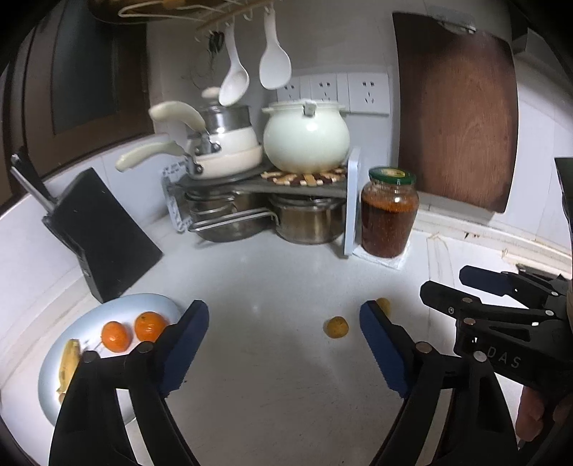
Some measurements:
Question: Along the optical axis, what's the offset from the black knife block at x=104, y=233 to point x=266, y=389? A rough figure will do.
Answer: -8 cm

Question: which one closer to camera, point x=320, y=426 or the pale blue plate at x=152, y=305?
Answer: point x=320, y=426

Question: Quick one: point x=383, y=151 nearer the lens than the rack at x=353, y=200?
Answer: no

